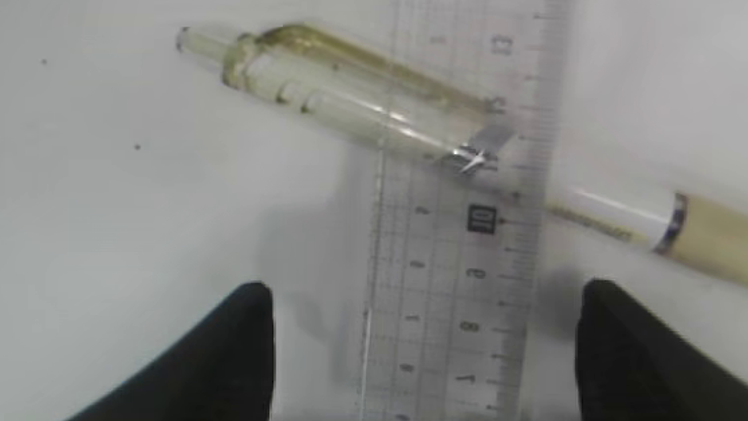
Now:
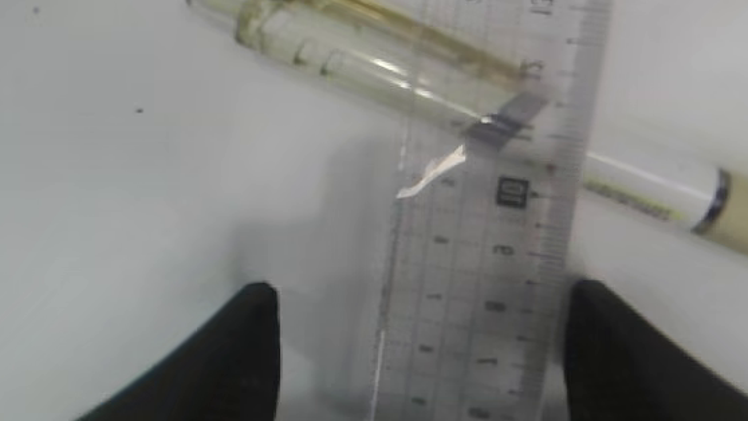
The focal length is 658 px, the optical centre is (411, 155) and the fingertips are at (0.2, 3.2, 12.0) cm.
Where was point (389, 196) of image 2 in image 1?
[368, 224]
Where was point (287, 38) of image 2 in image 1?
[270, 79]
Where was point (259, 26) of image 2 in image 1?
[243, 68]
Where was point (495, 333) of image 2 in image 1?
[471, 352]
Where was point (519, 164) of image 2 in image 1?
[487, 193]
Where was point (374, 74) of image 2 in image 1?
[351, 110]
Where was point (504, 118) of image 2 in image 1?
[472, 150]
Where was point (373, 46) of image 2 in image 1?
[349, 85]
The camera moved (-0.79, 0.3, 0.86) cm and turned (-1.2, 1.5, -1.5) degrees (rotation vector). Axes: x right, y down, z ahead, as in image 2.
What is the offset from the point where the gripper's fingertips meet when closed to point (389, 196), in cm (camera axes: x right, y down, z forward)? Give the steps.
Match in image 1: (368, 224)
Lens distortion: small
Without the rotation = (368, 224) rotated by (1.2, -1.5, 1.5) degrees = (349, 209)
Shift in x = 349 - 389 = -40 px
Pixels from centre = 349 - 411 = -62 px
Depth = (focal length * move right - pixels from centre * move ahead) / shift = (658 * (-0.79) - (-62) * 0.86) / (-40) = (-519.82 - (-53.32)) / (-40) = -466.5 / (-40) = 11.7 cm
Right of the camera = (x - centre x) * depth / focal length = (389 - 411) * 11.7 / 658 = -0.4 cm
Down from the camera = (y - centre y) * depth / focal length = (196 - 155) * 11.7 / 658 = 0.7 cm
From the fingertips = (right, down, depth) - fingertips = (-0.4, 0.7, 11.7) - (0.2, 3.2, 12.0) = (-0.6, -2.5, -0.3) cm
If I closed now, would that point be between the fingertips? no
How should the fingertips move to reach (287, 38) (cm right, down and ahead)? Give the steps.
Match in image 1: (270, 79)
Lens distortion: small
Without the rotation = (270, 79) rotated by (1.2, -1.5, 1.5) degrees = (254, 61)
Shift in x = 254 - 287 = -33 px
Pixels from centre = 254 - 411 = -157 px
Depth = (focal length * move right - pixels from centre * move ahead) / shift = (658 * (-0.79) - (-157) * 0.86) / (-33) = (-519.82 - (-135.02)) / (-33) = -384.8 / (-33) = 11.7 cm
Right of the camera = (x - centre x) * depth / focal length = (287 - 411) * 11.7 / 658 = -2.2 cm
Down from the camera = (y - centre y) * depth / focal length = (38 - 155) * 11.7 / 658 = -2.1 cm
From the fingertips = (right, down, depth) - fingertips = (-2.2, -2.1, 11.7) - (0.2, 3.2, 12.0) = (-2.4, -5.3, -0.3) cm
If I closed now, would that point be between the fingertips? no
